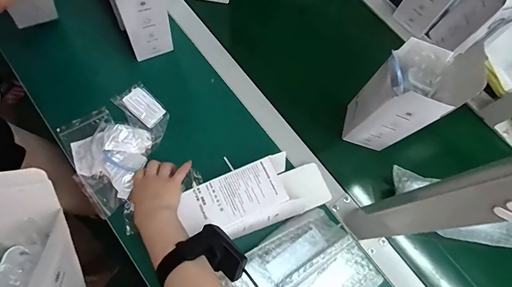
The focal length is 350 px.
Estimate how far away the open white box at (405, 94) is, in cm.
51.4
